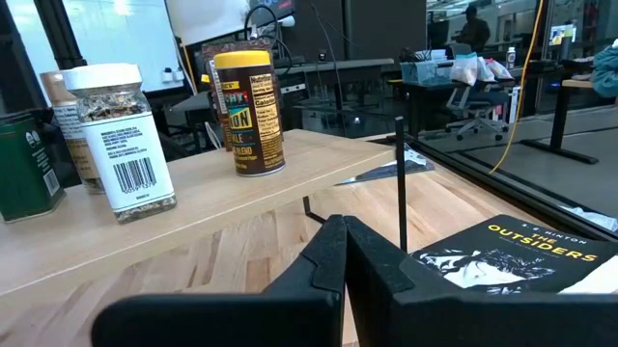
Q1. When the gripper slides sideways to push the jar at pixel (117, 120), which side of the gripper trails, right or left, from the camera's view?
A1. right

Q2. Would the jar be left of centre in a horizontally flipped copy of this image?
A2. no

